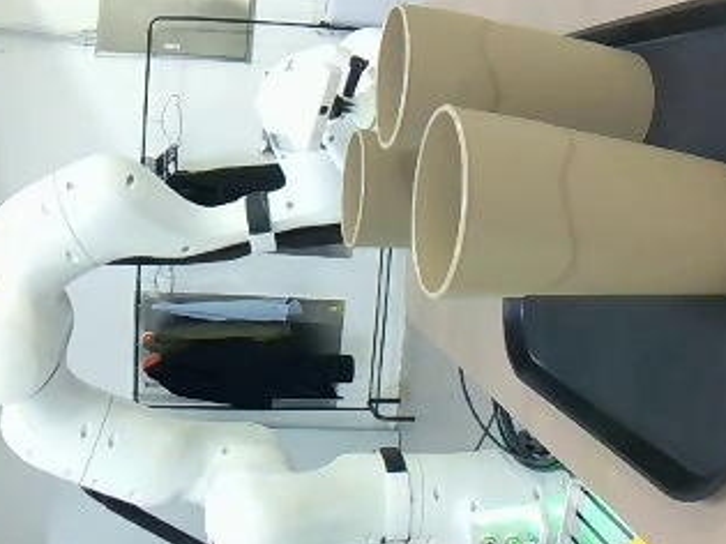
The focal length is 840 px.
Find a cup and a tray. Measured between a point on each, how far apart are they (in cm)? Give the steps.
Cup: at (526, 208), depth ≈ 32.9 cm
Tray: at (660, 376), depth ≈ 44.6 cm
Gap in the image plane ≈ 13.2 cm
Depth gap = 44.6 − 32.9 = 11.7 cm
Straight-line distance = √(gap in the image plane² + depth gap²) = √(13.2² + 11.7²) = 17.6 cm
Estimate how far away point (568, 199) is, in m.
0.333
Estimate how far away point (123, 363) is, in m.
4.412
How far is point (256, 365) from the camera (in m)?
4.225
